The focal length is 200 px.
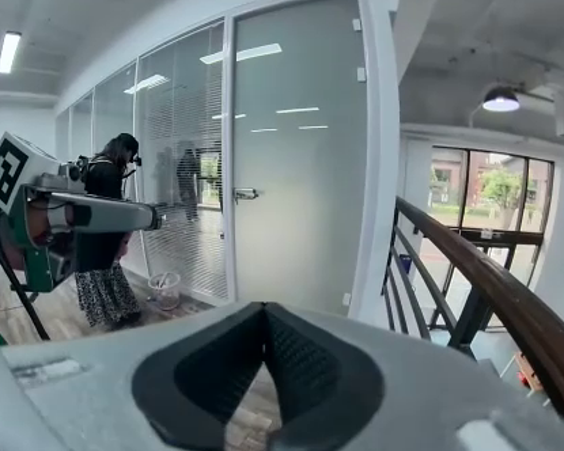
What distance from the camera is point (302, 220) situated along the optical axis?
49.88 inches

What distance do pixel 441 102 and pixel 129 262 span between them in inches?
208.35

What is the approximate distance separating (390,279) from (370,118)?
1.10 metres

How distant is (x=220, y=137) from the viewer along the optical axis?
4.165 feet

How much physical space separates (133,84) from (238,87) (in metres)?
1.24

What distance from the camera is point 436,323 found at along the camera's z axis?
400.2cm

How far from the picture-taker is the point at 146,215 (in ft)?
0.59

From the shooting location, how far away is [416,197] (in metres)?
3.50

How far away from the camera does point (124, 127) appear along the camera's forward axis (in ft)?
5.16

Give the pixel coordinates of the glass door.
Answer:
[298, 165]

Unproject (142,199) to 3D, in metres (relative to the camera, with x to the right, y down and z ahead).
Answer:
(-1.335, -0.225, 1.706)

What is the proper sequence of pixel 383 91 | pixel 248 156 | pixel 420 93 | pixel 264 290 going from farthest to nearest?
pixel 420 93, pixel 264 290, pixel 248 156, pixel 383 91

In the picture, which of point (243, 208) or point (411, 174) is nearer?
point (243, 208)

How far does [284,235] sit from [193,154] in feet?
2.93

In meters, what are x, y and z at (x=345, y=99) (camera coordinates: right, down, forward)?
(0.363, -0.679, 0.983)

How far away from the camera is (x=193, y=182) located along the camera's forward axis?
4.742 feet

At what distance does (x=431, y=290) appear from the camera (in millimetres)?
692

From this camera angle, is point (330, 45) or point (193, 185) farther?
point (193, 185)
